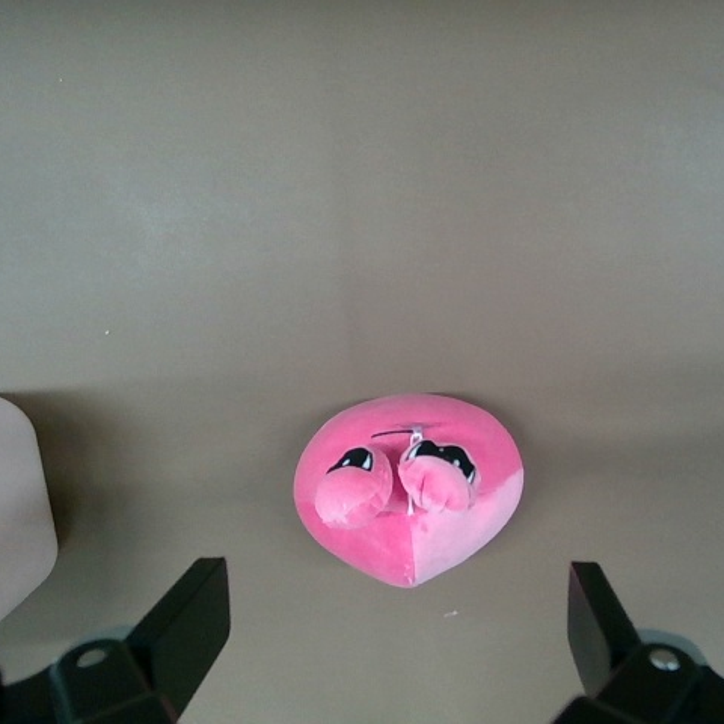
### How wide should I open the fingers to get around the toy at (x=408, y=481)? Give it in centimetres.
about 16.0 centimetres

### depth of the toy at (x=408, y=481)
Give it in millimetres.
about 384 millimetres

